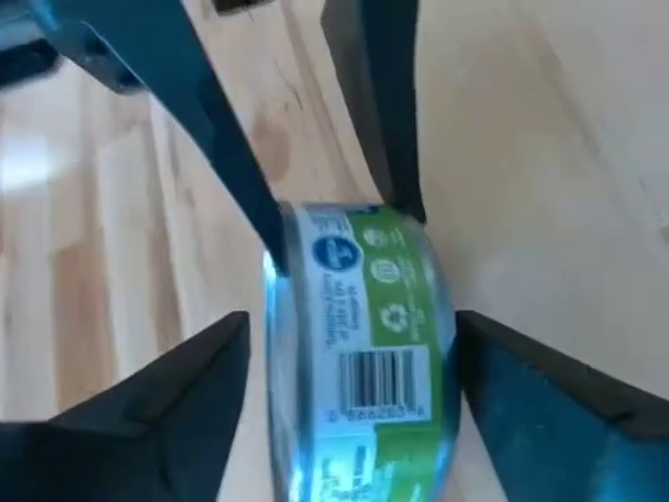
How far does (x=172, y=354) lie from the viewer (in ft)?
0.258

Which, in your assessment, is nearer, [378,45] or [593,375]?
[593,375]

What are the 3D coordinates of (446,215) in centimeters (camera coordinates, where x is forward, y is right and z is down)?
(16.4, 4.0, -1.3)

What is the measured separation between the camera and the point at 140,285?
220 mm

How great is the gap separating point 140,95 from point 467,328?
0.229m

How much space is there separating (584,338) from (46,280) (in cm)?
26.6

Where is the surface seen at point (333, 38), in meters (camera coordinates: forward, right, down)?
(0.134, 0.000, -0.063)

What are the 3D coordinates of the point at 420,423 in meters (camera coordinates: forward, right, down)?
(0.093, 0.018, 0.035)

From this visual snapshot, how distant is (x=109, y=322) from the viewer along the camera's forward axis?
0.223 metres

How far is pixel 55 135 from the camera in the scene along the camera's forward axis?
27.7 cm

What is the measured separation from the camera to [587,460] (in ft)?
0.210

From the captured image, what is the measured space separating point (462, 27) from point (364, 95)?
89 mm

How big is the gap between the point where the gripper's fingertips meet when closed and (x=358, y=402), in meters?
0.021

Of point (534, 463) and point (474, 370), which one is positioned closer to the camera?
point (534, 463)

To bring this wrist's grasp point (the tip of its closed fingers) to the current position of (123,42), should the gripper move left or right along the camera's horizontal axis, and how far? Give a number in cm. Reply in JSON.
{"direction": "left", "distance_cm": 4.8}

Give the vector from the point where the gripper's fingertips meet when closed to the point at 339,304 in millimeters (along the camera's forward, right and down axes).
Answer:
(-13, -5, -9)

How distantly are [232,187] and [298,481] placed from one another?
67 mm

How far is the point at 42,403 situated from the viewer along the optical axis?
9.10 inches

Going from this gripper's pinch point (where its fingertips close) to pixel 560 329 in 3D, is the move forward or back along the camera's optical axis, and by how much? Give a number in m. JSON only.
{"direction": "forward", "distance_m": 0.033}

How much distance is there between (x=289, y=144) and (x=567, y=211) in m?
0.114

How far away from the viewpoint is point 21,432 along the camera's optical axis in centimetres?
3.4

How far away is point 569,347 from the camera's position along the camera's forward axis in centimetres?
14.0

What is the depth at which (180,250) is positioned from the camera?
0.700ft

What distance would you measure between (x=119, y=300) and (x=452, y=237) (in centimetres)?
16.6

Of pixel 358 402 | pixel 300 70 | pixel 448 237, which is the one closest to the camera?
pixel 358 402

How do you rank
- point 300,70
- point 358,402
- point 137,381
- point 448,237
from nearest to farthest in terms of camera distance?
point 137,381 → point 358,402 → point 448,237 → point 300,70

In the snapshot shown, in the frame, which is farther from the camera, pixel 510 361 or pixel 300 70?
pixel 300 70
